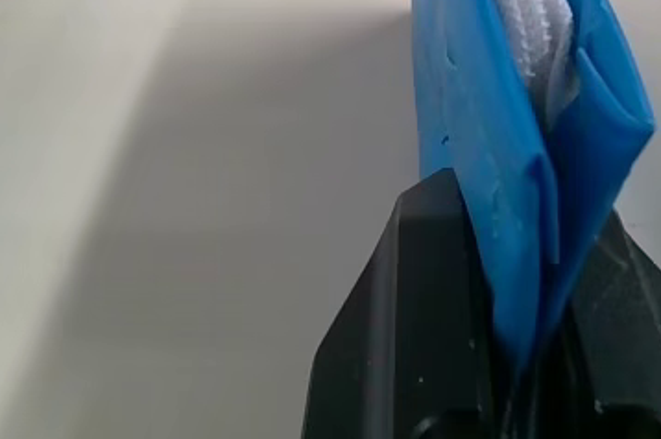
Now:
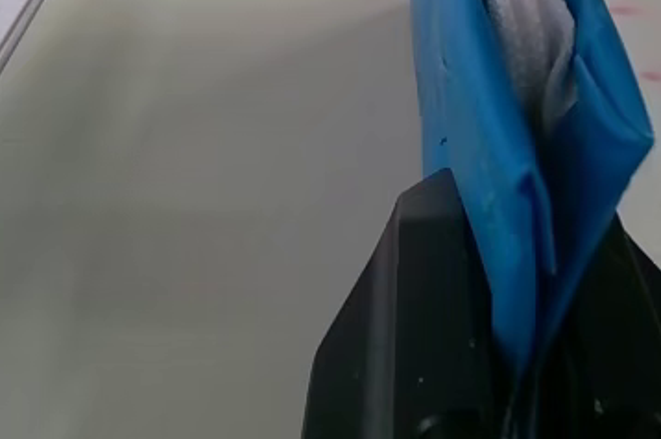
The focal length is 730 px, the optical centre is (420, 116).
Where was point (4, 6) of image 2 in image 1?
out of view
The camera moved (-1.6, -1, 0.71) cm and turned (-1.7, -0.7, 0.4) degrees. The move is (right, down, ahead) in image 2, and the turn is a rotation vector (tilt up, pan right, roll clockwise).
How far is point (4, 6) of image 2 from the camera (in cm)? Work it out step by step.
Same point in image 1: out of view, so can't triangulate
Depth by eye ≈ 17.2 cm
